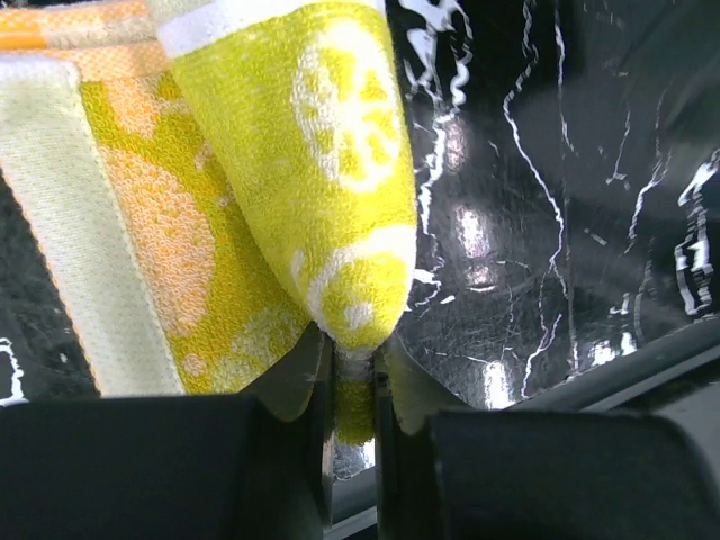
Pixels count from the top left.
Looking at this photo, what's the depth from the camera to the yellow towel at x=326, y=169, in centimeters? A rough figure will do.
11 cm
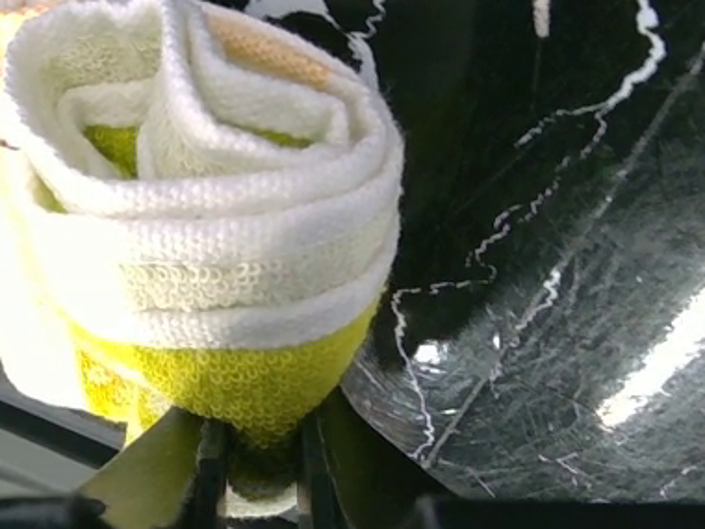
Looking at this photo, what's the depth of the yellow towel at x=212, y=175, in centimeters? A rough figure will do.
9 cm
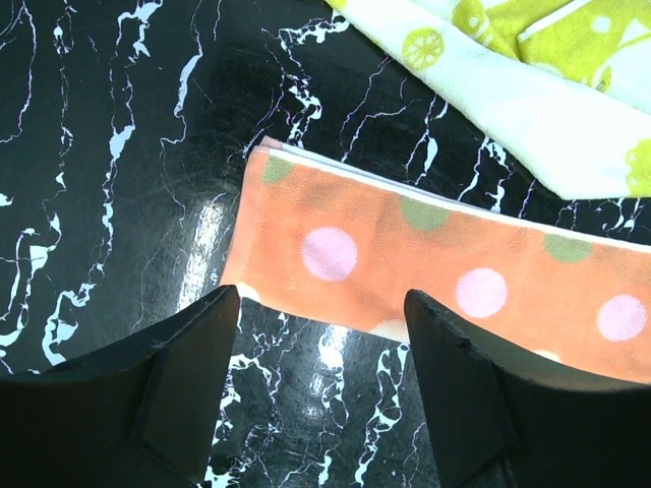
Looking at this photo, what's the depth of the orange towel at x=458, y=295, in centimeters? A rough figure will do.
33 cm
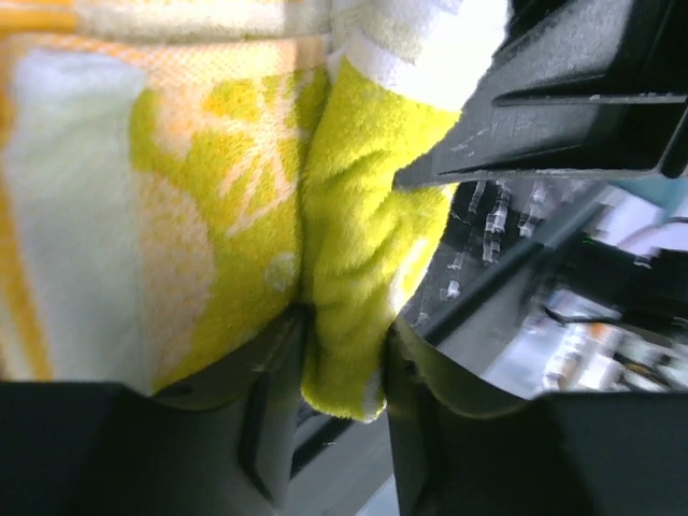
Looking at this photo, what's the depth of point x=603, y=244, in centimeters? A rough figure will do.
43 cm
